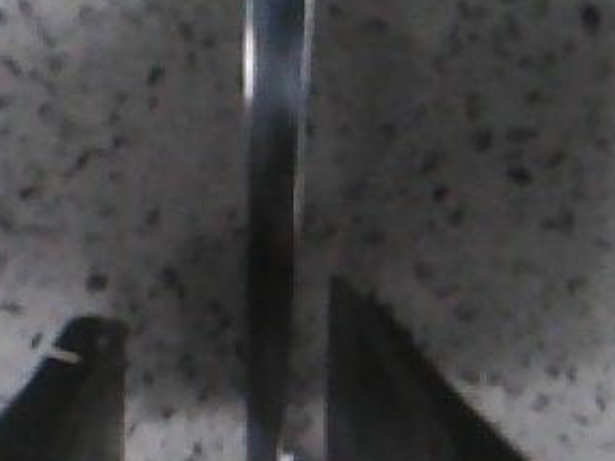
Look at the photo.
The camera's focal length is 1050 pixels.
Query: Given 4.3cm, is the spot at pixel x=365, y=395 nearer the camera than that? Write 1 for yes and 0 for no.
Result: 0
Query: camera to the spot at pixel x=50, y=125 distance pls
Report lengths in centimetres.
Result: 12.1cm
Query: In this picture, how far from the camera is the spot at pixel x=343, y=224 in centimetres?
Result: 13.4cm
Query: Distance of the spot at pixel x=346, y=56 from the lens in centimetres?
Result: 12.4cm
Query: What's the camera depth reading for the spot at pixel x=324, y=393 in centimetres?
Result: 14.3cm
